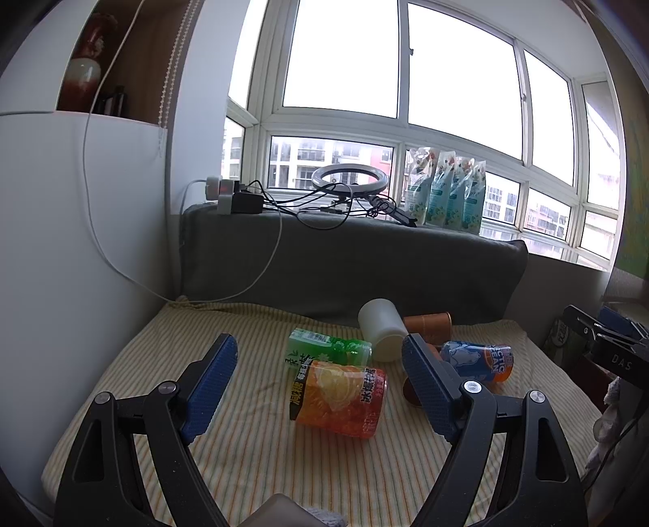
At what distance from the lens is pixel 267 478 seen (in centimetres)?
17.8

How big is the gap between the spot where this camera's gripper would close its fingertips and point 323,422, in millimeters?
152

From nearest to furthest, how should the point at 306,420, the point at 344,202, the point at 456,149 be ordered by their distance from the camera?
1. the point at 306,420
2. the point at 344,202
3. the point at 456,149

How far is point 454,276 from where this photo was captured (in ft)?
1.65

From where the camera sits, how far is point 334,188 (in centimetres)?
70.6

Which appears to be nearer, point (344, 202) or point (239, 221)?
point (239, 221)

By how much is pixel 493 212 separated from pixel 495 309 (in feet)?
3.37

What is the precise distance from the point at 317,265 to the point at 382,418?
1.009 ft

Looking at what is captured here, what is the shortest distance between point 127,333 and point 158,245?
8.06 inches

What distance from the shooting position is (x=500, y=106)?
98.8cm

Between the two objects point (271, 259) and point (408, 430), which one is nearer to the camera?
point (408, 430)

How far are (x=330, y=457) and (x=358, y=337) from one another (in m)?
0.26

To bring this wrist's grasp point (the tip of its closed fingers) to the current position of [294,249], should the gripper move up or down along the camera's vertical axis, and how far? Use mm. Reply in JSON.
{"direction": "up", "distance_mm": 73}

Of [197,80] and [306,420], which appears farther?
[197,80]

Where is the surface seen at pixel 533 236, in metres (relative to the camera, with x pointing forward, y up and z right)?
(1.192, 0.219, 1.413)

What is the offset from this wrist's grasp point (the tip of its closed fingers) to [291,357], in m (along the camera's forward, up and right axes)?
(0.198, -0.086, -0.039)

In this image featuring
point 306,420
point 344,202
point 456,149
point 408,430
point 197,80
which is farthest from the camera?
point 456,149

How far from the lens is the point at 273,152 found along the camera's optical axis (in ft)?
3.82

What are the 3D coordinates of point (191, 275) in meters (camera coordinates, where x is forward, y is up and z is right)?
(0.501, -0.014, -0.286)

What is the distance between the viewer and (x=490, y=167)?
1118 mm

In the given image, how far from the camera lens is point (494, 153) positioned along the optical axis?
3.570 ft

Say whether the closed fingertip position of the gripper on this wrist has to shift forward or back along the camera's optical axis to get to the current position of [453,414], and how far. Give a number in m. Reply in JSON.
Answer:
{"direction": "back", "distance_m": 0.067}

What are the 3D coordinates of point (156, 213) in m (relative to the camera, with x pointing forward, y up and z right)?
(0.442, 0.121, -0.351)

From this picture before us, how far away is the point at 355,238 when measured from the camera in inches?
18.87

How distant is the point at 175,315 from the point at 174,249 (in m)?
0.16

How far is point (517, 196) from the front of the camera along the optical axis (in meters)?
1.17

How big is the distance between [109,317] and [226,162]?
33.45 inches
